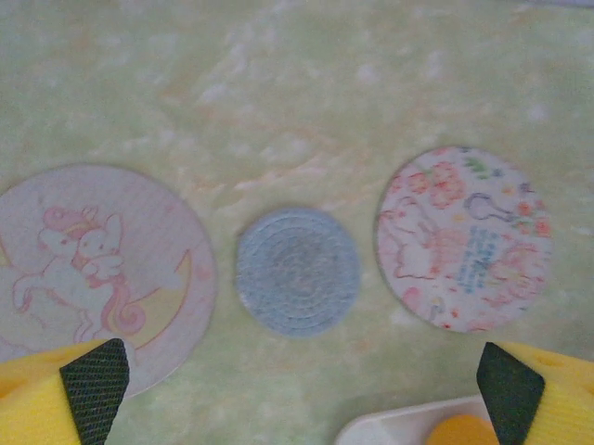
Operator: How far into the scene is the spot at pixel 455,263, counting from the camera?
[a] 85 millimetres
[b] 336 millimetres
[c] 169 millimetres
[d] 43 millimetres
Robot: [b] 336 millimetres
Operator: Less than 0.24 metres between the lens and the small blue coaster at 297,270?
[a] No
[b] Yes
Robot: [a] No
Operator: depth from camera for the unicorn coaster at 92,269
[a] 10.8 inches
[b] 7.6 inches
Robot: [a] 10.8 inches
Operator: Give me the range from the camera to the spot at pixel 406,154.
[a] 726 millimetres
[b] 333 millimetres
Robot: [b] 333 millimetres
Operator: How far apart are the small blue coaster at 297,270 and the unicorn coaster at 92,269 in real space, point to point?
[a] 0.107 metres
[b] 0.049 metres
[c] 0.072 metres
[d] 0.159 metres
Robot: [d] 0.159 metres
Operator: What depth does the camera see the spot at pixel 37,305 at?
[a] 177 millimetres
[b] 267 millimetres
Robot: [b] 267 millimetres
